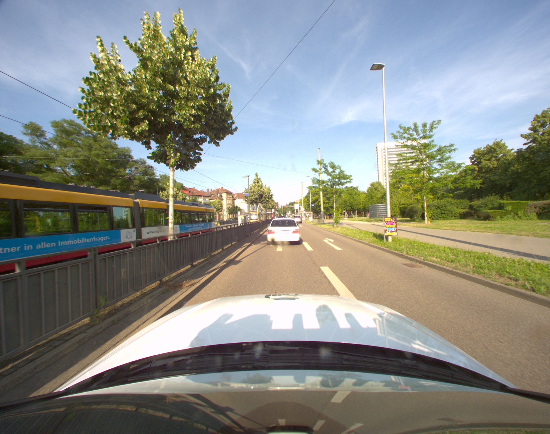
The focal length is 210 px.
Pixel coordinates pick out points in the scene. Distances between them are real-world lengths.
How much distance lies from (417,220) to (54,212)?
31200mm

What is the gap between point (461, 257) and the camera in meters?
6.08

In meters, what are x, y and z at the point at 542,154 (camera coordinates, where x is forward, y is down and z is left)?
(26.49, -7.82, -33.97)

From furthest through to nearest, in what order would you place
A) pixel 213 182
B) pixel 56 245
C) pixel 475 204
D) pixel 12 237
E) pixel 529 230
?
pixel 213 182 > pixel 475 204 > pixel 529 230 > pixel 56 245 > pixel 12 237

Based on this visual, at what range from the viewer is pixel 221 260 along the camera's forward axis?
685 centimetres

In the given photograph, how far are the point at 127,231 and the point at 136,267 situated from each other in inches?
390

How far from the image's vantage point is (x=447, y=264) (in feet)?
18.7

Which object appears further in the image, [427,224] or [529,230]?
[427,224]

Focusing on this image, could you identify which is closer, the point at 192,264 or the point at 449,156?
the point at 192,264

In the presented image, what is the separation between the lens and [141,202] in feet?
41.7

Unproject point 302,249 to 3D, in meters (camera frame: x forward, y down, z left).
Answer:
(9.50, 1.55, -1.09)

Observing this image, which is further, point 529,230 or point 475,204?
point 475,204

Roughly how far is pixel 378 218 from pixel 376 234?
84.2 feet

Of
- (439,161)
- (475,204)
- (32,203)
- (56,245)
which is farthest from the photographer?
(475,204)

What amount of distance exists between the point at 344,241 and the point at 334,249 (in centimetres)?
276

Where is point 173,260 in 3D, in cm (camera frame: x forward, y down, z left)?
(468, 100, 239)

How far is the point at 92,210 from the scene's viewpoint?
12.0 metres

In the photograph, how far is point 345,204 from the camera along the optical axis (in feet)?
191

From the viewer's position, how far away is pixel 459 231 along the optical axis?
11574mm

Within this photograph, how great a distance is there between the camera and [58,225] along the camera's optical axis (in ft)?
30.7

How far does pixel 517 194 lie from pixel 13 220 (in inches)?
1617

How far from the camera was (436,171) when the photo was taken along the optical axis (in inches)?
633

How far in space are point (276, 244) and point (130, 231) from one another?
8.26 metres
